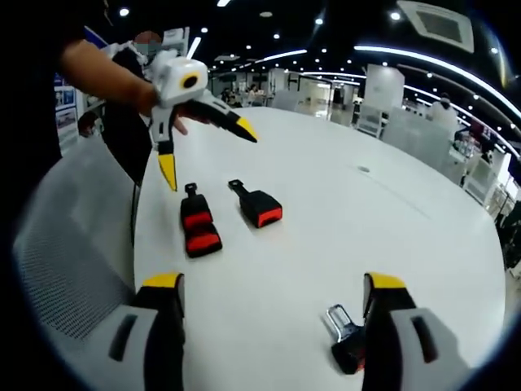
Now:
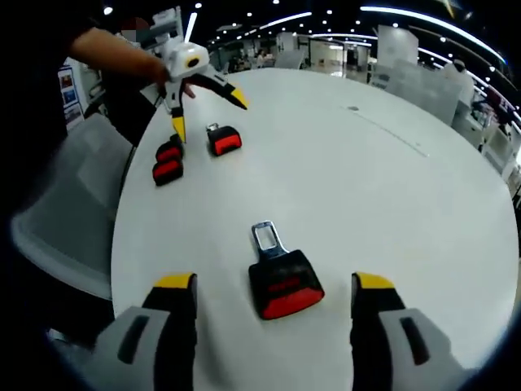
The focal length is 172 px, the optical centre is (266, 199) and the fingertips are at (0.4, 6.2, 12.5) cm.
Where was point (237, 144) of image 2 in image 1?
[277, 217]
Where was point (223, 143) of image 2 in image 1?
[266, 216]
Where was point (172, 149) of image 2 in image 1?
[203, 214]
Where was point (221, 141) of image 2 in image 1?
[265, 214]
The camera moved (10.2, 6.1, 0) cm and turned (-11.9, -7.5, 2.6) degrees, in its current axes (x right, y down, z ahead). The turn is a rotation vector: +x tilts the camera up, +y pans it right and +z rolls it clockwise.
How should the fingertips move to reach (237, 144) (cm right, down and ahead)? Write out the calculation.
In image 1: (277, 217)
Lens distortion: small
Corrected for the turn = (277, 217) rotated by (11.9, 7.5, -2.6) degrees = (300, 180)
Disparity in x = 300 - 237 = 63 px
Pixels from centre = 300 - 266 = 34 px
Depth = (focal length * move right - pixels from centre * move ahead) / disparity = (172 * 10.2 - 34 * 0) / 63 = (1754.4 - 0) / 63 = 1754.4 / 63 = 27.8 cm
Right of the camera ≈ -4.9 cm
Down from the camera ≈ -9.4 cm
From the fingertips = (right, down, depth) - fingertips = (-4.9, -9.4, 27.8) - (0.4, 6.2, 12.5) = (-5.3, -15.6, 15.3) cm
Between the fingers? no
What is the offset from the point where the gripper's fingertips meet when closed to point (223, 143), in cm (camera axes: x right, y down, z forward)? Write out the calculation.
In image 1: (266, 216)
Lens distortion: small
Corrected for the turn = (266, 216) rotated by (11.9, 7.5, -2.6) degrees = (289, 180)
Disparity in x = 289 - 223 = 66 px
Pixels from centre = 289 - 266 = 23 px
Depth = (focal length * move right - pixels from centre * move ahead) / disparity = (172 * 10.2 - 23 * 0) / 66 = (1754.4 - 0) / 66 = 1754.4 / 66 = 26.6 cm
Right of the camera ≈ -7.0 cm
Down from the camera ≈ -9.2 cm
From the fingertips = (right, down, depth) - fingertips = (-7.0, -9.2, 26.6) - (0.4, 6.2, 12.5) = (-7.4, -15.4, 14.1) cm
Between the fingers? no
